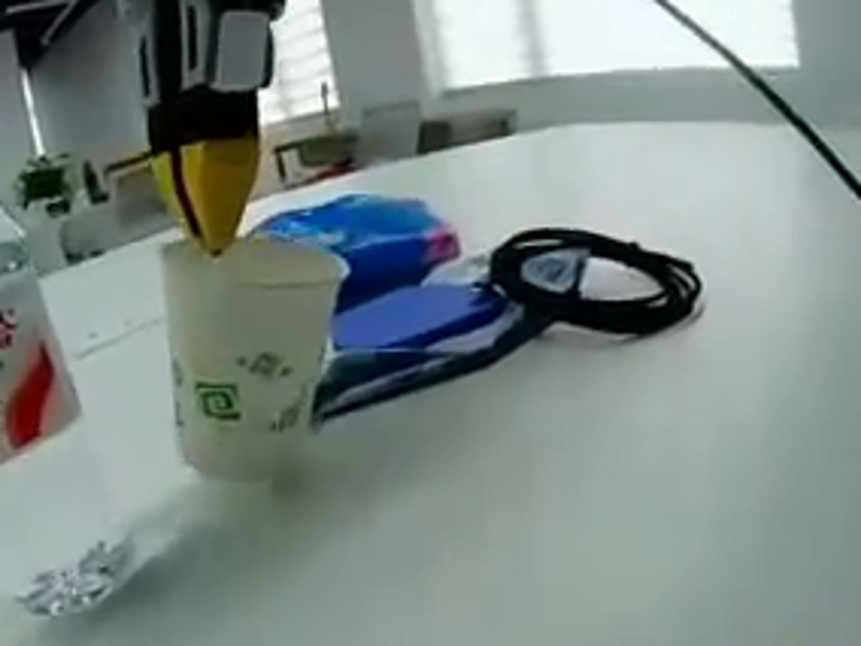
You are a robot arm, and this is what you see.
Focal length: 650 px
Considering only width, is the paper cup at (250, 310) too wide to pass between fingers opened to 0.07 metres?

no

Which way, right or left, should the paper cup at (250, 310) be shifted to be centred horizontally in the image?

right

